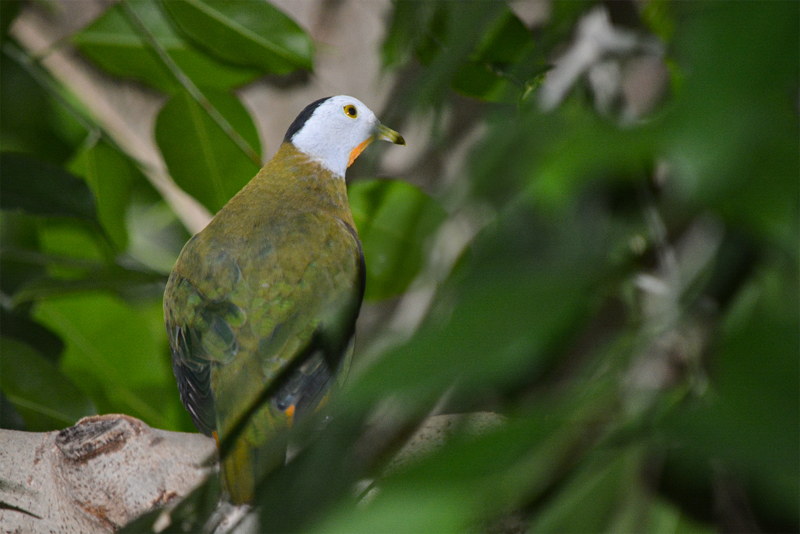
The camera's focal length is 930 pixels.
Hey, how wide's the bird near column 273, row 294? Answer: 10.3 cm
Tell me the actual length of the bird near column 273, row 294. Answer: 23.0 cm
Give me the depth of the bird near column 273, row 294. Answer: 51.1 cm
